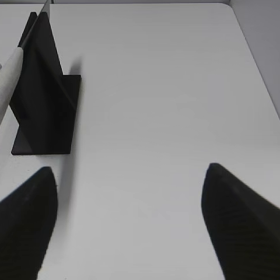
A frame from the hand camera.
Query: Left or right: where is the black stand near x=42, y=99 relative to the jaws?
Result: left
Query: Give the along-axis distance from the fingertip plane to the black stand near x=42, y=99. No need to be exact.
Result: 10 inches
